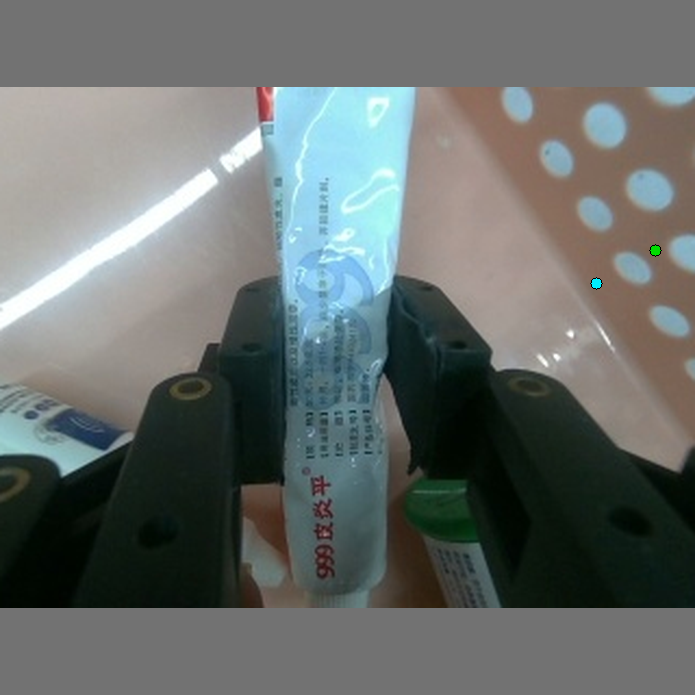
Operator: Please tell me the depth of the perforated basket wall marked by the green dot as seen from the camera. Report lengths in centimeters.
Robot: 10.3 centimetres
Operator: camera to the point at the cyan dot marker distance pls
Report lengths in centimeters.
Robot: 12.4 centimetres
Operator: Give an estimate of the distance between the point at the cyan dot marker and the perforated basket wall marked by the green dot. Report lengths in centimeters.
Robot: 2.2 centimetres
